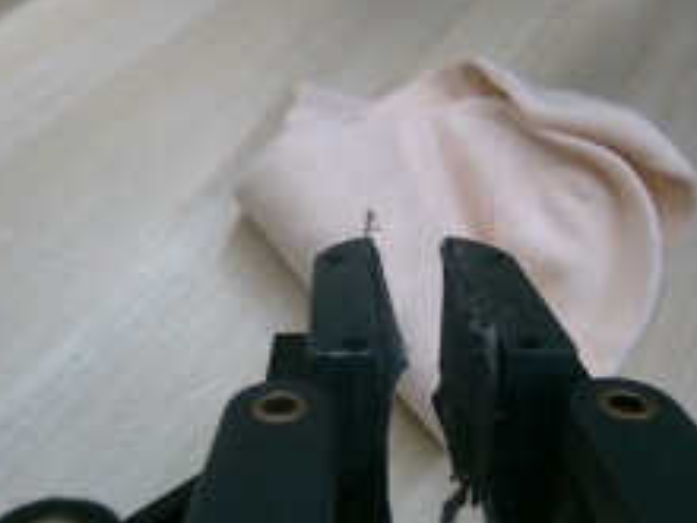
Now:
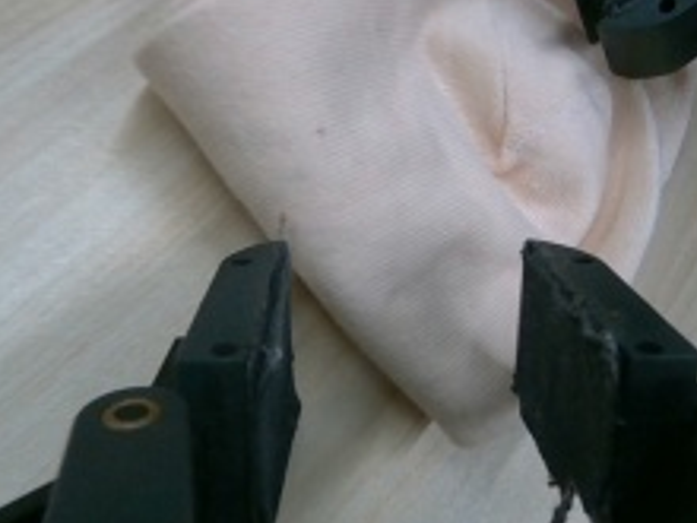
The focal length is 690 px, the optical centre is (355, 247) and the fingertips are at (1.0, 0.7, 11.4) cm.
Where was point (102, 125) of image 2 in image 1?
[211, 243]
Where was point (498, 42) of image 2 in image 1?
[496, 166]
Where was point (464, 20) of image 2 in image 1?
[470, 150]
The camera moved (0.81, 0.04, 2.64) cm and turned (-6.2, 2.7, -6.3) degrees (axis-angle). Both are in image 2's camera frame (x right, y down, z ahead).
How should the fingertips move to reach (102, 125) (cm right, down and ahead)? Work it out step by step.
Match in image 1: (211, 243)
Lens distortion: small
With the camera's turn undone = (211, 243) rotated by (6.2, -2.7, 6.3) degrees = (181, 150)
Shift in x = 181 - 102 = 79 px
Pixels from centre = 181 - 355 = -174 px
Depth = (focal length · move right - pixels from centre · move ahead) / shift = (690 · 0.81 - (-174) · 2.64) / 79 = (558.9 - (-459.36)) / 79 = 1018.26 / 79 = 12.9 cm
Right of the camera = (x - centre x) · depth / focal length = (102 - 355) · 12.9 / 690 = -4.7 cm
Down from the camera = (y - centre y) · depth / focal length = (125 - 247) · 12.9 / 690 = -2.3 cm
Offset = (right, down, depth) - fingertips = (-4.7, -2.3, 12.9) - (1.0, 0.7, 11.4) = (-5.7, -3.0, 1.5) cm
Between the fingers? no
